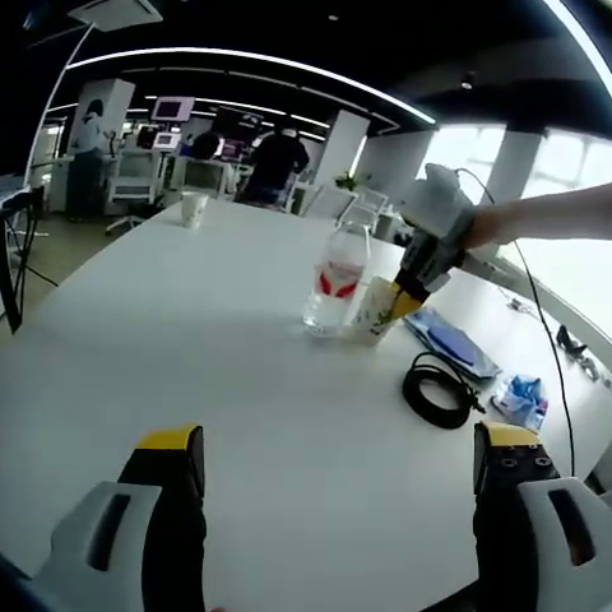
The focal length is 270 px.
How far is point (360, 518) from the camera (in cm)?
16.3
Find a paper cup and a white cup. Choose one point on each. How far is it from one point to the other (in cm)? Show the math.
Paper cup: pixel (371, 324), depth ≈ 37.2 cm
White cup: pixel (193, 204), depth ≈ 55.7 cm
Offset in the image plane ≈ 48.1 cm
Depth offset = 55.7 - 37.2 = 18.5 cm
Distance = √(offset in the image plane² + depth offset²) = √(48.1² + 18.5²) = 51.5 cm
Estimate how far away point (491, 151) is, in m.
2.625
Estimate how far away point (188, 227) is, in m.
0.582
